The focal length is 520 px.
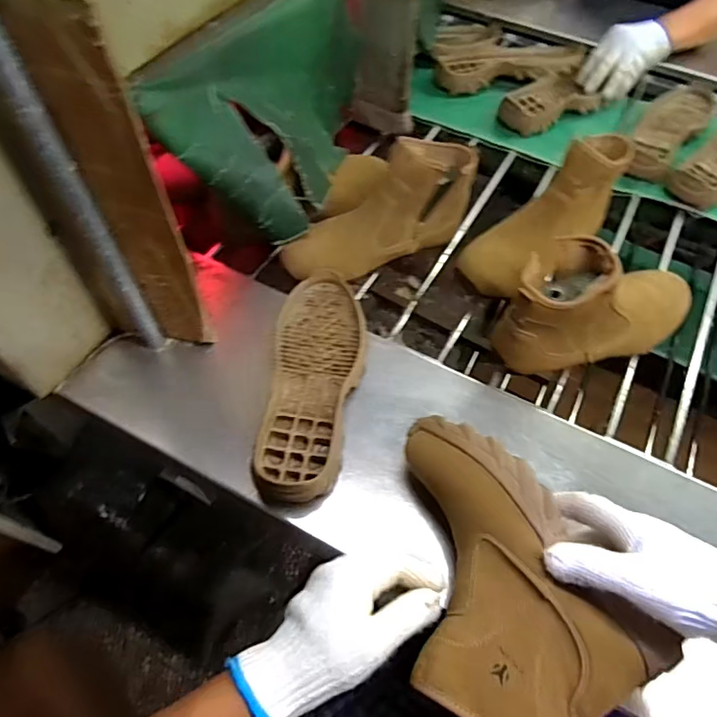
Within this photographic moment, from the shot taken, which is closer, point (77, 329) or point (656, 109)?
point (77, 329)

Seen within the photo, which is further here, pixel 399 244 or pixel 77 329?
pixel 399 244

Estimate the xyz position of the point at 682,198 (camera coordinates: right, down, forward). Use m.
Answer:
(0.503, -0.249, 0.793)

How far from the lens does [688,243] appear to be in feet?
3.559

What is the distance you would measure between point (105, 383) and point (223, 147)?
29.1 cm

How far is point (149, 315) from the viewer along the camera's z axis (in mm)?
566

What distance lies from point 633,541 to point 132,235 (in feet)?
1.589

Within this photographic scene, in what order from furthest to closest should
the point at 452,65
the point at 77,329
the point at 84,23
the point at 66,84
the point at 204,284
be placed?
the point at 452,65
the point at 204,284
the point at 77,329
the point at 66,84
the point at 84,23

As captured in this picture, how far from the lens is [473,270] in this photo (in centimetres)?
64.5

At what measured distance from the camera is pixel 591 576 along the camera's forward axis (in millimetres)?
364

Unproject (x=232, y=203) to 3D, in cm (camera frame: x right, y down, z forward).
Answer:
(-14.7, -18.3, 62.4)

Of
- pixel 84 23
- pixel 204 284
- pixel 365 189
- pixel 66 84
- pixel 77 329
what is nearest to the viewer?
pixel 84 23

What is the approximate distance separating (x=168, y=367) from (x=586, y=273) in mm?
489

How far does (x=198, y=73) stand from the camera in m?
0.554

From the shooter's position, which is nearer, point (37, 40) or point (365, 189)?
point (37, 40)

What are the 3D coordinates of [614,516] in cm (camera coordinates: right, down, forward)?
(20.1, 12.4, 40.1)

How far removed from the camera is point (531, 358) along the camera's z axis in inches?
22.69

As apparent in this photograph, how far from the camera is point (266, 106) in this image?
61.8 cm

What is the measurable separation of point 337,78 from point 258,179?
282mm

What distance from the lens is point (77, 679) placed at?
3.152 ft

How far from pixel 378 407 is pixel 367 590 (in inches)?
8.35

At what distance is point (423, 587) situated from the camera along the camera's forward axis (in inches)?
16.04

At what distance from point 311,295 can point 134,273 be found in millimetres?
200
